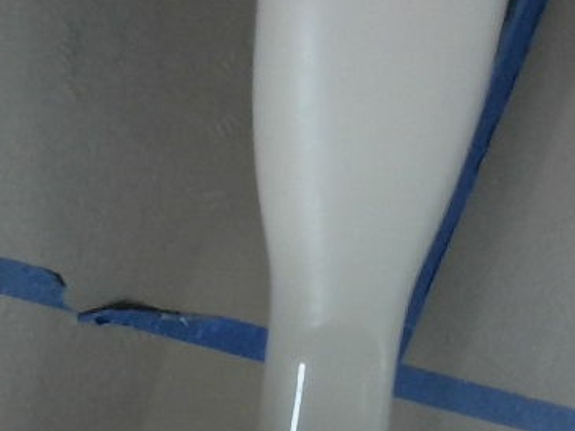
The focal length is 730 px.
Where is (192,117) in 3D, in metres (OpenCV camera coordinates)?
(-0.022, -0.023, 0.169)

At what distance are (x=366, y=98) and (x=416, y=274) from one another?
0.114ft

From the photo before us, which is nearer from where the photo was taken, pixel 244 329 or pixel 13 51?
pixel 13 51

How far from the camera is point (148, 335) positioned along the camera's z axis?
0.609 feet

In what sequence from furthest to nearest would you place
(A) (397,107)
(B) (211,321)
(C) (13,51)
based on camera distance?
1. (B) (211,321)
2. (C) (13,51)
3. (A) (397,107)

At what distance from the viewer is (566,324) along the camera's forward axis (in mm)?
188

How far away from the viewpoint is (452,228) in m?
0.179

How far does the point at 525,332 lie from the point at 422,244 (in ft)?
0.232

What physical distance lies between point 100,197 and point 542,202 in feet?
0.347

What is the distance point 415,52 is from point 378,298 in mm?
42

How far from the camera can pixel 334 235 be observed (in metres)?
0.126

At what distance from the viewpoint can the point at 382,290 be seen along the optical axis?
0.130 m

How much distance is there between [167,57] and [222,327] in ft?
0.224

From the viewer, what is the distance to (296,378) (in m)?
0.130

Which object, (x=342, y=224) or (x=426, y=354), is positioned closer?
(x=342, y=224)

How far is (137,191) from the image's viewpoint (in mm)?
174

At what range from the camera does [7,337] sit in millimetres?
185

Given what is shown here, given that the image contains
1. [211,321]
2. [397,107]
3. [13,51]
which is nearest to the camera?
[397,107]

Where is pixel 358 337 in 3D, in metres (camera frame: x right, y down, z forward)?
(0.013, 0.022, 0.130)

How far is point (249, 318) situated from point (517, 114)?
8.0cm

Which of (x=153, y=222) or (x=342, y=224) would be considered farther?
(x=153, y=222)

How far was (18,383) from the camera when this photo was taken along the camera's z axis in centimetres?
18.9

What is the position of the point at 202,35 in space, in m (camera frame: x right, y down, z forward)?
(-0.019, -0.040, 0.164)
